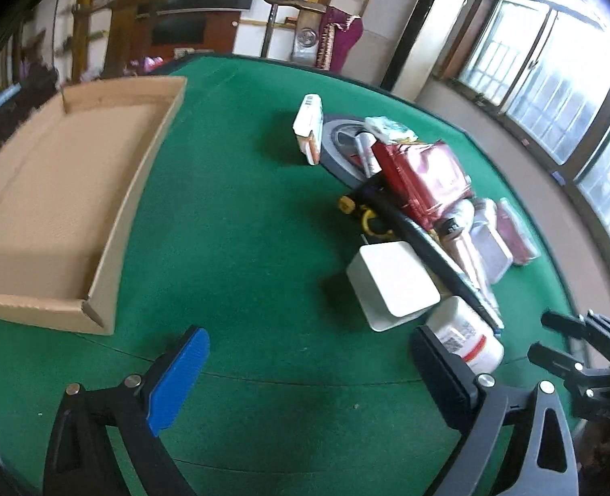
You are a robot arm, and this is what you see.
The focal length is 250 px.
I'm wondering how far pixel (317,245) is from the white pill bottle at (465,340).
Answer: 117 mm
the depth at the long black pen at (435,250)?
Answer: 155 mm
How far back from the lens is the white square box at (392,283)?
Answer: 131 mm
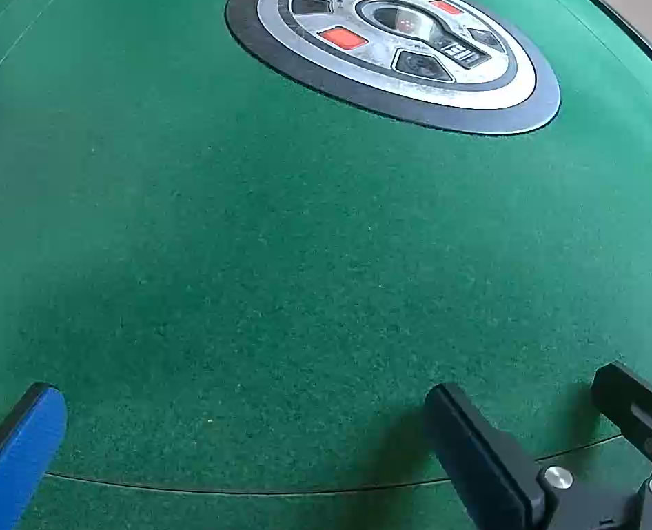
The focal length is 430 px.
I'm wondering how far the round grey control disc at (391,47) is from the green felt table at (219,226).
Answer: 158 mm
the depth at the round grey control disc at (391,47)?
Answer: 220 mm
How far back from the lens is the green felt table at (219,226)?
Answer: 140 mm
